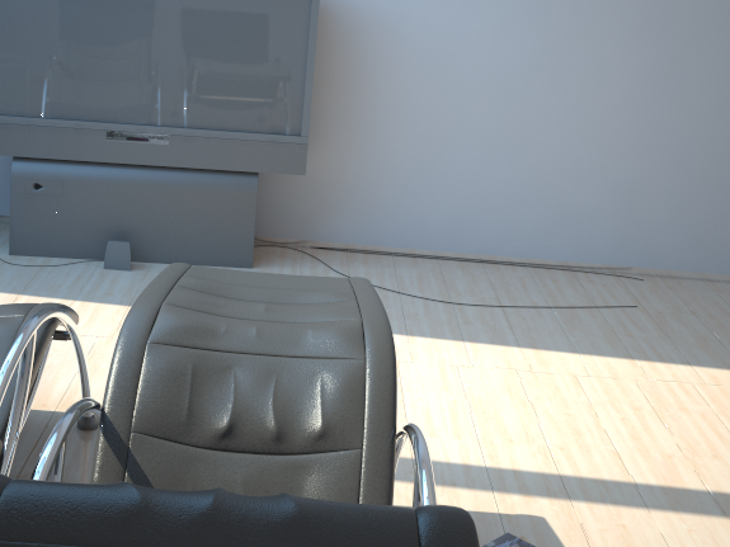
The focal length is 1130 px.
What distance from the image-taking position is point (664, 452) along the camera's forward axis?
4108 millimetres

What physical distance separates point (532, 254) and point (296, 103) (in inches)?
64.1

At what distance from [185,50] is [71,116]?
0.65 meters

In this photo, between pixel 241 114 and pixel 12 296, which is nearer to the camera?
pixel 12 296

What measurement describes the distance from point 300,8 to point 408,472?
2.62 metres

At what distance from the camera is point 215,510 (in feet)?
5.01

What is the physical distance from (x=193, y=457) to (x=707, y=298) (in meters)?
4.01

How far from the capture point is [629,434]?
4225 mm

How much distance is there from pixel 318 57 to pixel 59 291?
1848 mm

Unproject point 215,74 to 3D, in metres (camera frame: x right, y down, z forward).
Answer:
(-0.74, -0.98, 5.49)

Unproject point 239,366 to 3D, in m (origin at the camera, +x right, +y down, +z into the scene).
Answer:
(-0.32, 0.23, 2.85)

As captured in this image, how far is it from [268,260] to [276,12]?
51.1 inches

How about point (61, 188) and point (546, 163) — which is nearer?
point (61, 188)

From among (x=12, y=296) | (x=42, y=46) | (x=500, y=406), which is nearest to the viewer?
(x=500, y=406)

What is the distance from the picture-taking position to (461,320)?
208 inches

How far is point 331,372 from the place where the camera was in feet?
9.30

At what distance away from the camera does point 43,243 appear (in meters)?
5.59

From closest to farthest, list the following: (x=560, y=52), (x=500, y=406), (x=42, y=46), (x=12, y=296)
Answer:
1. (x=500, y=406)
2. (x=12, y=296)
3. (x=42, y=46)
4. (x=560, y=52)

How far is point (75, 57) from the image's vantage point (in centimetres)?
539

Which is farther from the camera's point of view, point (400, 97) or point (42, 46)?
point (400, 97)

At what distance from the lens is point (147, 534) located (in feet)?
4.89

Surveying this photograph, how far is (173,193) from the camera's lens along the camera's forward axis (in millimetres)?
5600

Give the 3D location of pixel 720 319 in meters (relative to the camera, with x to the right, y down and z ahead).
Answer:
(1.78, 0.23, 5.68)
